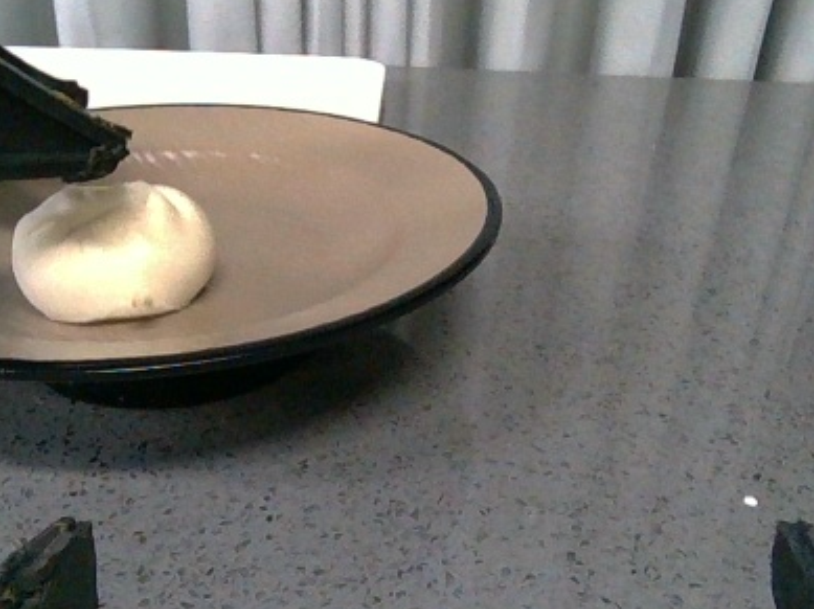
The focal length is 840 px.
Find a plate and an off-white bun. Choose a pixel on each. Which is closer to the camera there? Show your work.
Plate: pixel (350, 220), depth ~ 30.9 cm
Off-white bun: pixel (107, 252), depth ~ 23.4 cm
Depths: 23.4 < 30.9
Closer to the camera: off-white bun
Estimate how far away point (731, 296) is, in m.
0.330
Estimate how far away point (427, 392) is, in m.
0.265
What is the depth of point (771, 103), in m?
0.615
